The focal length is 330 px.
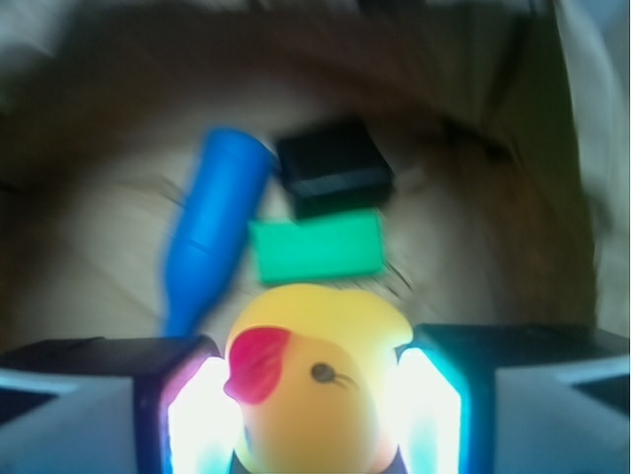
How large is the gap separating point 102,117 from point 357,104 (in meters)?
0.131

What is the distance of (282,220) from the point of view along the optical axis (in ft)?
0.535

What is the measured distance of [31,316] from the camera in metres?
0.162

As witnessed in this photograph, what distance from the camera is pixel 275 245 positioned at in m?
0.157

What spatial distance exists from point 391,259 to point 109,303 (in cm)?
14.6

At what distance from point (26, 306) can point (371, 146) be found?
0.198 meters

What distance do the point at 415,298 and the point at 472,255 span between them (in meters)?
0.038

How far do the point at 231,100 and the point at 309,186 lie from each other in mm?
68

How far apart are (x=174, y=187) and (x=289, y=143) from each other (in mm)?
67

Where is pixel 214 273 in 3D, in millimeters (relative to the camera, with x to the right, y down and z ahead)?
(-37, 13, 141)

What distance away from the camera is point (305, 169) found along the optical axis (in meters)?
0.149

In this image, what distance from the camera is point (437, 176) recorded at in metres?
0.173

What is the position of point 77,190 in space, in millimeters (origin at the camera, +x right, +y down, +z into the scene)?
(-124, -29, 174)

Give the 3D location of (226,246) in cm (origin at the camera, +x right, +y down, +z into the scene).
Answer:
(-3.3, 0.2, 14.6)

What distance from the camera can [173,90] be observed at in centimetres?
16.0

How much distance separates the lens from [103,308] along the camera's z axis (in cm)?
16.3

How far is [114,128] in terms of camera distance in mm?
167

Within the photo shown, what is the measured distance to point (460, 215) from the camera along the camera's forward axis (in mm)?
169
